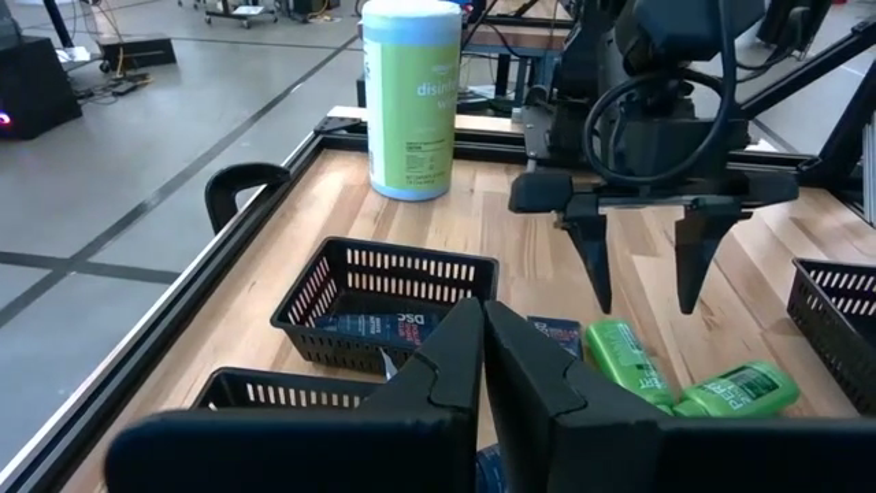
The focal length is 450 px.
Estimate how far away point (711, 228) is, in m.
0.299
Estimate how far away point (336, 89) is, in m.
3.571
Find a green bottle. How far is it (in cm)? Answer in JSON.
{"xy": [753, 390], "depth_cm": 31.1}
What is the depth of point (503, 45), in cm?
152.7
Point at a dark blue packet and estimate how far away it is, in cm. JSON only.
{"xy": [403, 329], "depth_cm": 36.2}
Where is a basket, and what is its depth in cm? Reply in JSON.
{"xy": [850, 336], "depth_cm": 32.4}
